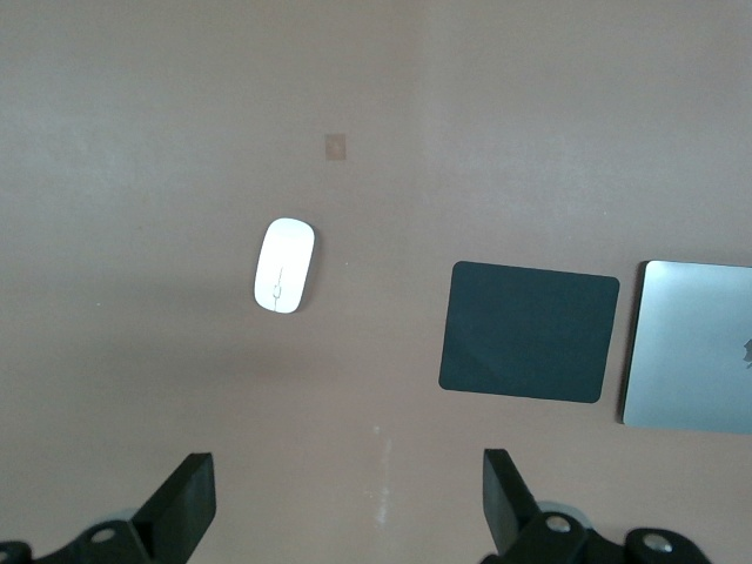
From the jaws, how far left or right is the mouse located at (286, 253)? [m] Just the number. Use signs: + is right.
-0.100
After going 0.8 metres forward, am I still short of the mouse located at (286, 253)? Answer yes or no.
No
in gripper frame, up/down to the mouse located at (286, 253)? [m] Just the number. Count down as positive.
-0.069
